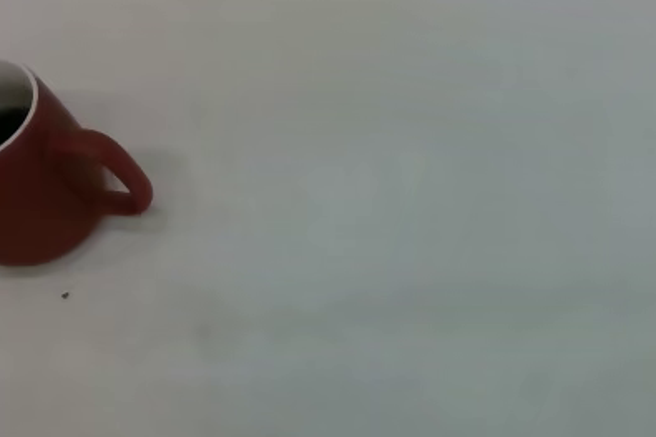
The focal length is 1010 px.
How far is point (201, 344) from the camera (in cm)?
54.7
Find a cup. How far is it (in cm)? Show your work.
Pixel: (14, 193)
Endpoints: (53, 93), (53, 260)
Apparent span = 260 - 93 = 167 px
True span: about 9.3 cm
Distance from the camera = focal length * true span / apparent span = 1010 * 9.3 / 167 = 56.2 cm
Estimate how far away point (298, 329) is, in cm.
54.9
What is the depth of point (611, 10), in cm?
65.4
